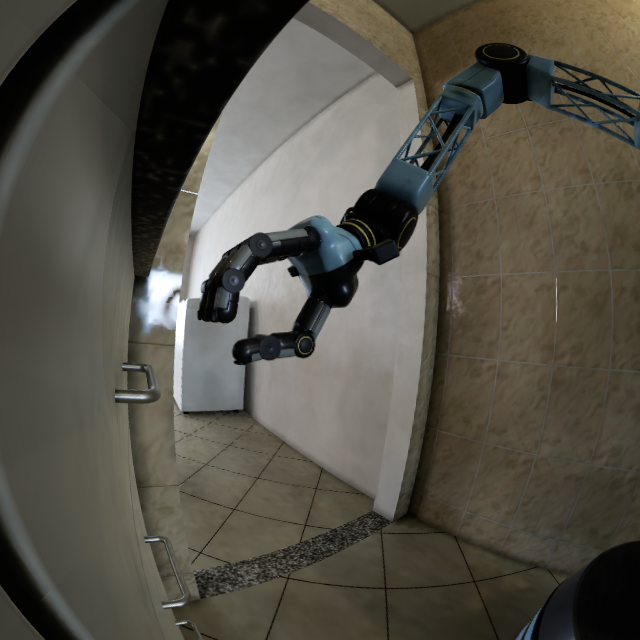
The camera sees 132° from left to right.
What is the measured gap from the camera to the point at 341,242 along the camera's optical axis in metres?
0.287

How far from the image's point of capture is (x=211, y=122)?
7.4 centimetres

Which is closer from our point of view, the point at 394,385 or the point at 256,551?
the point at 256,551

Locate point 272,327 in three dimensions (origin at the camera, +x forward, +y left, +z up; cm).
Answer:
(205.2, 35.4, -5.6)

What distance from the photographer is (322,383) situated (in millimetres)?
1525

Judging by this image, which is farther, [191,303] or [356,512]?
[191,303]

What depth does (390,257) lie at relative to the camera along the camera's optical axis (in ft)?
0.850

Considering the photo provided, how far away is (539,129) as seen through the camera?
2.114 feet

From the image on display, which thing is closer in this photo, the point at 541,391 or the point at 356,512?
the point at 541,391

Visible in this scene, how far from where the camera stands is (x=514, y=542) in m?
0.593

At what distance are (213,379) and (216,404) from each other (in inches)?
8.70

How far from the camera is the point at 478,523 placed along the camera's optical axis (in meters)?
0.731

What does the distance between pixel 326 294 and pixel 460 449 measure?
0.916m

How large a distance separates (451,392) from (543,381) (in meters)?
0.357

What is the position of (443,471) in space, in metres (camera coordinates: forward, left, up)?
(0.906, -0.485, -0.595)

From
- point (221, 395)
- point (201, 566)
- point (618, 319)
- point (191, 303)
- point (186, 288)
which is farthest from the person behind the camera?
point (186, 288)

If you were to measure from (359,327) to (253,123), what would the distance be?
206.1 cm

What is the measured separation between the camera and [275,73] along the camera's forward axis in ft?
4.624

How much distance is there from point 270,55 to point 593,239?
203.8 cm

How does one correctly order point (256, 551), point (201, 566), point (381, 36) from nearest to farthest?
point (201, 566) < point (256, 551) < point (381, 36)

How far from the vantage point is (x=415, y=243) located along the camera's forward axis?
3.354ft

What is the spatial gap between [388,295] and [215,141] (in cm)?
238.1

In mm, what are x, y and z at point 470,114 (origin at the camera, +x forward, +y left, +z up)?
(328, -253, 345)
